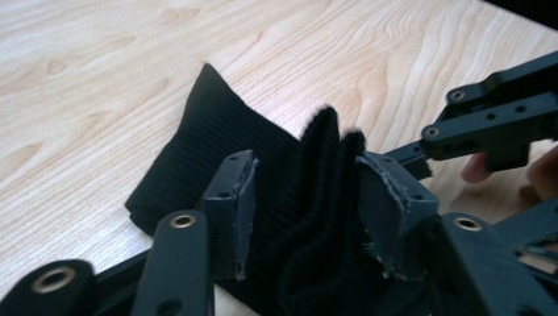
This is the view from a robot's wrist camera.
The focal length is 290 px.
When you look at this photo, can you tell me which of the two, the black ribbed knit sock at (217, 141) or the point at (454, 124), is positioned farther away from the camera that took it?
black ribbed knit sock at (217, 141)
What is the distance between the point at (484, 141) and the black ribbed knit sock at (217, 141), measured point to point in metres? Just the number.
0.132
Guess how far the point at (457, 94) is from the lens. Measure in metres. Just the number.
0.134
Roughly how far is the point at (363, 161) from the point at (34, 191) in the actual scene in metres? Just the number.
0.156
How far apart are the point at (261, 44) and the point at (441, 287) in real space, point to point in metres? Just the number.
0.221
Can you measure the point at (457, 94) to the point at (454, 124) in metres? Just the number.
0.016
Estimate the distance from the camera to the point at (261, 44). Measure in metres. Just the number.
0.239
